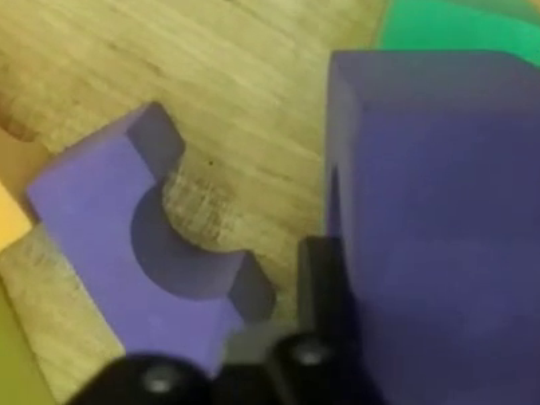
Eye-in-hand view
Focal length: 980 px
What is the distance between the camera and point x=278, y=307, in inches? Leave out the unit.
12.5
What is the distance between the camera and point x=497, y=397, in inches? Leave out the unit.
5.8
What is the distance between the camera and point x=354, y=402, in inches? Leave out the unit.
4.5
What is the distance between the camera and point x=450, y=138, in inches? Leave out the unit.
5.3
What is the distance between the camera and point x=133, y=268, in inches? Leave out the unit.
11.2
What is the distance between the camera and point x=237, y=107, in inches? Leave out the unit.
12.0
